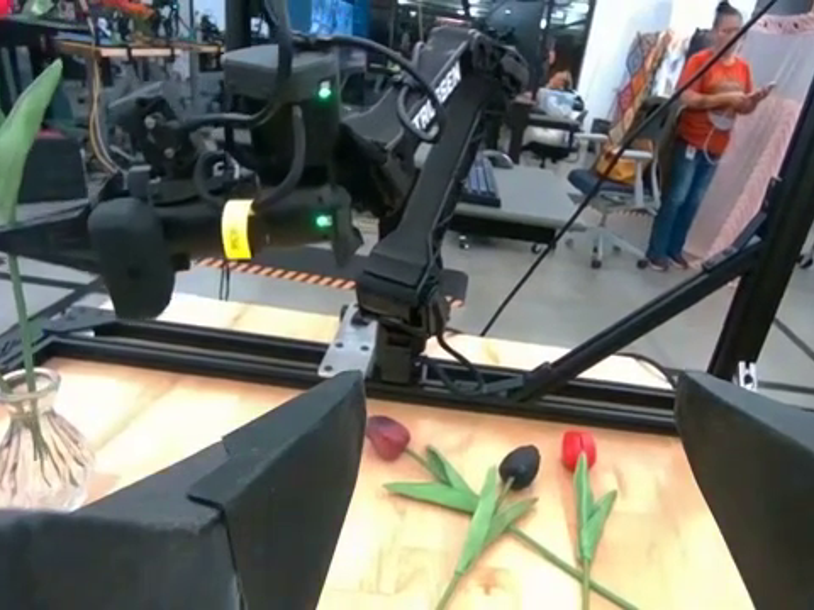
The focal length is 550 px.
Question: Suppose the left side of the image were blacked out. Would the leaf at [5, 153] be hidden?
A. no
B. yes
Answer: B

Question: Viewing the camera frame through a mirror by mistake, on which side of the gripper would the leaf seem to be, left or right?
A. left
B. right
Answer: B

